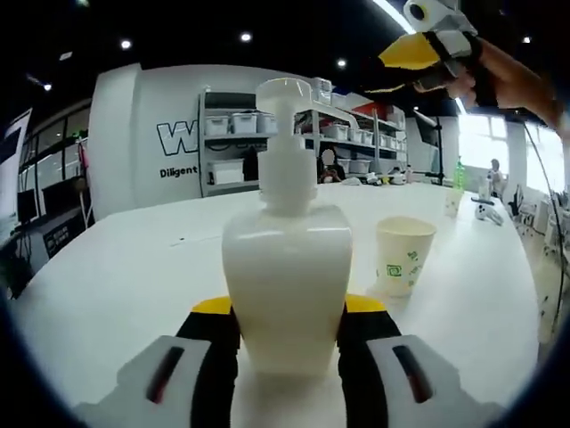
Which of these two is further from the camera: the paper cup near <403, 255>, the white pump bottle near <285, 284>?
the paper cup
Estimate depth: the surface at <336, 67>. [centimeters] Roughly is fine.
~287 cm
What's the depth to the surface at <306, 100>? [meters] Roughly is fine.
~0.09 m
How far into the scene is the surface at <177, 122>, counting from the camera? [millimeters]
~2175 mm
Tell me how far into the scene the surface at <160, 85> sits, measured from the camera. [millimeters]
~1808 mm
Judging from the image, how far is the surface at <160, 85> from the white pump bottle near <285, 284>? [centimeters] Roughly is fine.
~326 cm
